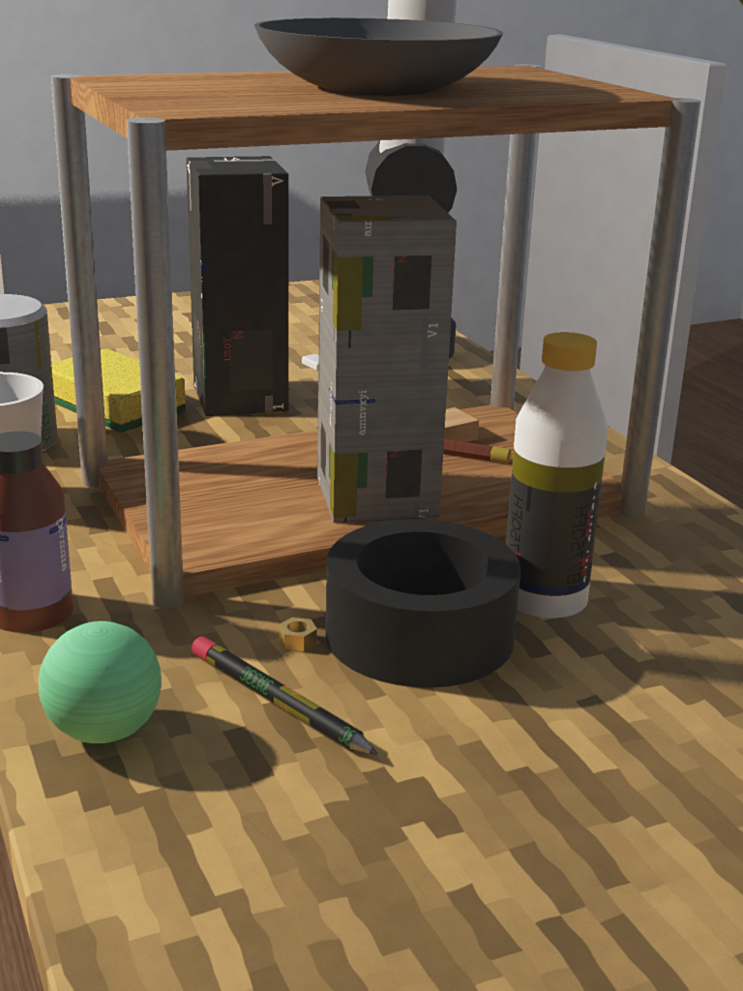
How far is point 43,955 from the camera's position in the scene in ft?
1.644

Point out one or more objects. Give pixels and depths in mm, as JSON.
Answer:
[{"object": "marker", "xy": [282, 696], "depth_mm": 651}, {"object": "bowl", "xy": [377, 56], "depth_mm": 703}]

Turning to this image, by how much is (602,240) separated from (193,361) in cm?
182.8

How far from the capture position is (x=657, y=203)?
79.4 cm

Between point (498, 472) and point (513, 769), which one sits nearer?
point (513, 769)

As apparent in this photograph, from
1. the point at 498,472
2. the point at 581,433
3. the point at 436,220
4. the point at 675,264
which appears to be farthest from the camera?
the point at 498,472

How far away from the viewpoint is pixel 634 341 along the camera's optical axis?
2.673m

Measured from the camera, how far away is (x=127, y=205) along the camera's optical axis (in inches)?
131.43

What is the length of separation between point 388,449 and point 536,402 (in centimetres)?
12.9

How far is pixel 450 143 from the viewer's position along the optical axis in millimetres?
3684

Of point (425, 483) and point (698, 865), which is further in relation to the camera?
point (425, 483)

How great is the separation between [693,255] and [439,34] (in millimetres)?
1780

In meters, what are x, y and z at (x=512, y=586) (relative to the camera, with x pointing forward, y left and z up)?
(0.685, -0.077, -0.050)

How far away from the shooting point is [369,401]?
0.790 m

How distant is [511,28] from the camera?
3624mm

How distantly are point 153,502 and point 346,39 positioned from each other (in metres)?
0.282

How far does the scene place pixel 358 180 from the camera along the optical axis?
3.602 m

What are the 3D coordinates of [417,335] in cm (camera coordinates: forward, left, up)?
(77.7, -2.9, 9.9)
